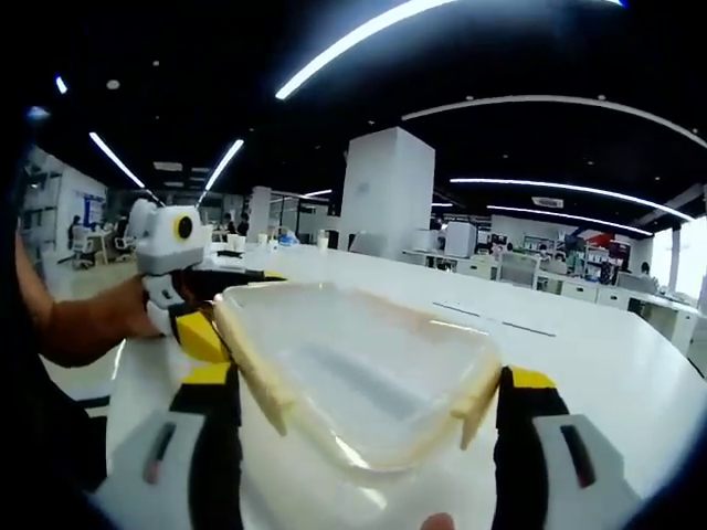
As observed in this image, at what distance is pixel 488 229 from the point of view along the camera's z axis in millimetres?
5552

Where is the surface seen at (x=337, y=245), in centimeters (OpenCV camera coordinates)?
(-46.2, -37.2, 382.8)

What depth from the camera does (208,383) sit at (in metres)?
0.07

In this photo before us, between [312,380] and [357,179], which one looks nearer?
[312,380]

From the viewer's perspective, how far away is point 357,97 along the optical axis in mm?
2441

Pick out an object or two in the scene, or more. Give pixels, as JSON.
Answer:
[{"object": "translucent lid", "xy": [354, 370]}]

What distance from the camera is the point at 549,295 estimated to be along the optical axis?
28.46 inches

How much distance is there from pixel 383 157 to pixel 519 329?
3.24 metres

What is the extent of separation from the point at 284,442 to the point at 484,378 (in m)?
0.13

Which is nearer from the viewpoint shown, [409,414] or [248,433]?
[248,433]

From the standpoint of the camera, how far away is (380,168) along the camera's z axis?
3154mm

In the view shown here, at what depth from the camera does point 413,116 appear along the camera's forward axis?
8.820ft

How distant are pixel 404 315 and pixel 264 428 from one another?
158 mm

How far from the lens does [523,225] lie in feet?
16.84

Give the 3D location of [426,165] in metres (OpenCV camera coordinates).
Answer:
(1.018, -1.710, 3.506)

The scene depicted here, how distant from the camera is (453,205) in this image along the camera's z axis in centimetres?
543.7

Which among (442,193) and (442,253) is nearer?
(442,253)

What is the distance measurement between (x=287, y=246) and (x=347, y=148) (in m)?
3.21
